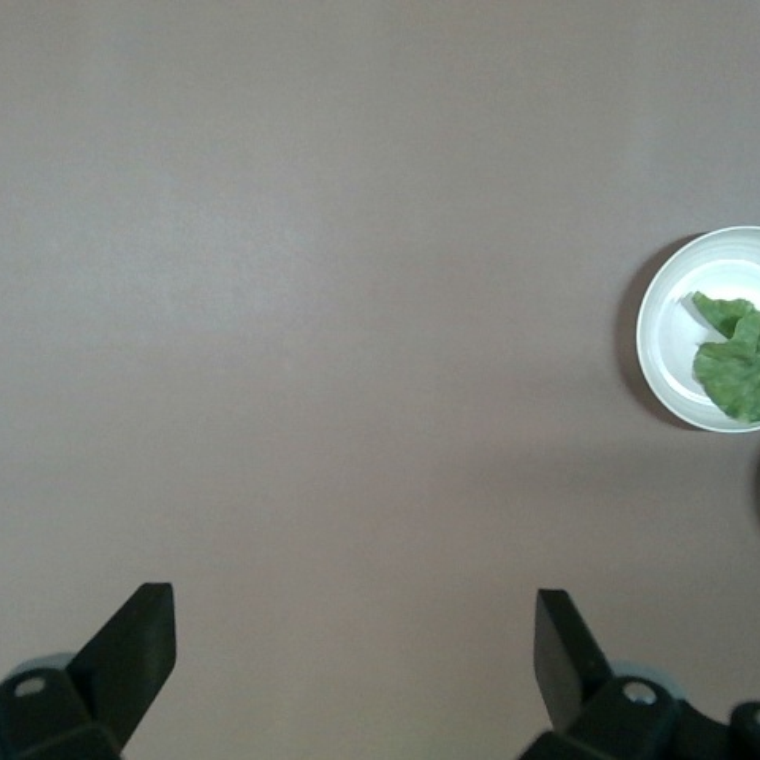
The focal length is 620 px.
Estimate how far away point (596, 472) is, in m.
0.628
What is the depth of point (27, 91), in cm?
58.6
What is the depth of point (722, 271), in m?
0.596
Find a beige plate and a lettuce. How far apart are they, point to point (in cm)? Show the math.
Beige plate: at (746, 262), depth ~ 59.4 cm
Lettuce: at (752, 361), depth ~ 59.9 cm
Difference in the image plane ~ 9.8 cm
Depth difference = 59.9 - 59.4 = 0.5 cm
Straight-line distance = sqrt(difference in the image plane**2 + depth difference**2) = sqrt(9.8**2 + 0.5**2) = 9.8 cm
